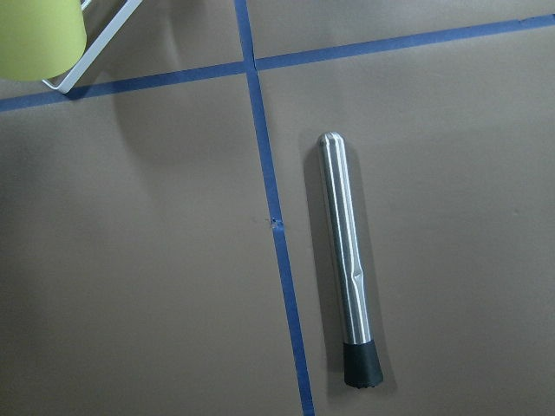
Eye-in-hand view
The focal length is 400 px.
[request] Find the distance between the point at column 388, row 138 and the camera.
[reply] 34.4 cm.
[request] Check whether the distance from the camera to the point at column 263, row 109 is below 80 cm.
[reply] yes
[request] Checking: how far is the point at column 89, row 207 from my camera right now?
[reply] Roughly 33.6 cm.
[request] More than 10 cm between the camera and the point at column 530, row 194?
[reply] yes
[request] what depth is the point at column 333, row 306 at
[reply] About 34.7 cm.
